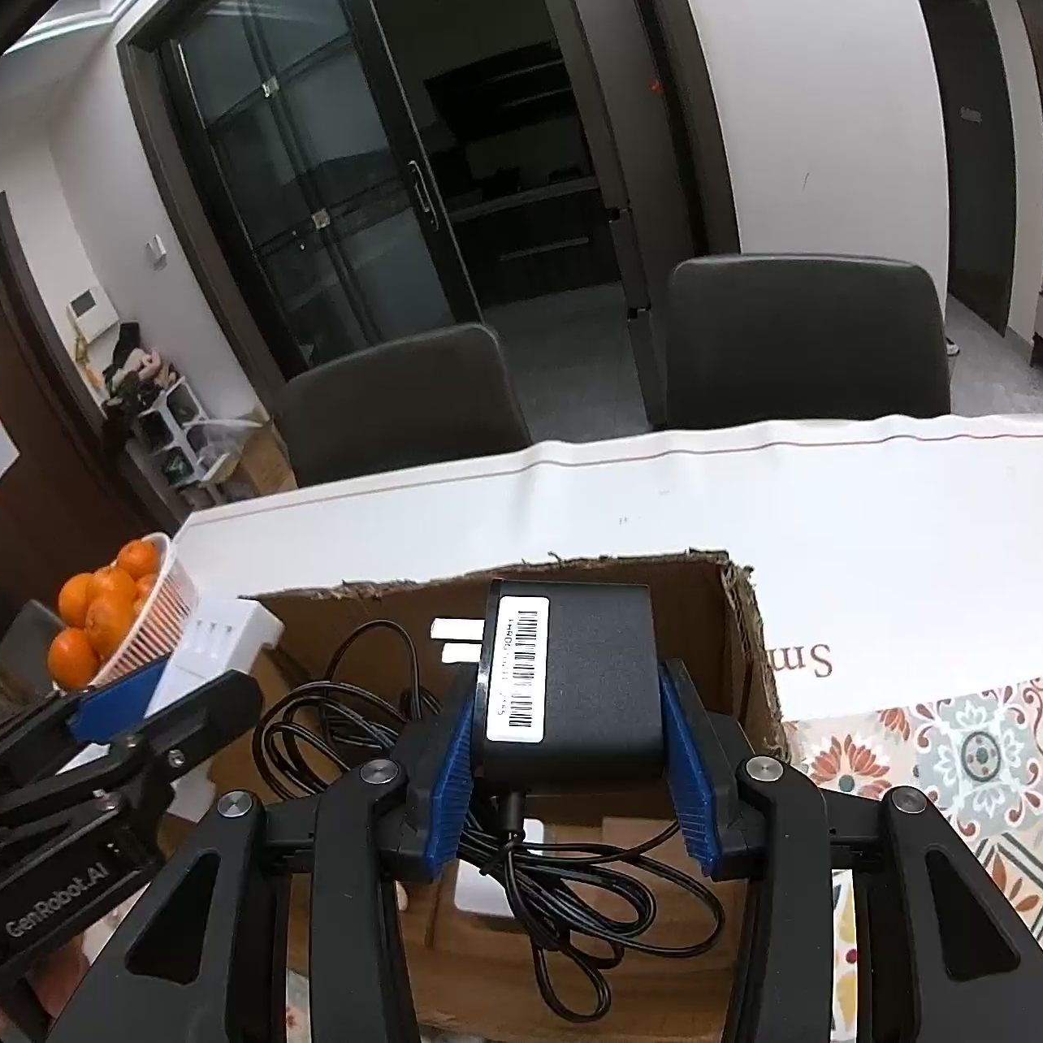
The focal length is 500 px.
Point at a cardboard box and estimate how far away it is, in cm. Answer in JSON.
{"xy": [472, 967], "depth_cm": 19.0}
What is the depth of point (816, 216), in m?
0.889
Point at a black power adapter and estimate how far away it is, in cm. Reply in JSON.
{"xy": [567, 692], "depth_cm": 10.3}
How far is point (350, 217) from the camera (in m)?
1.100
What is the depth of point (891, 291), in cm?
46.7
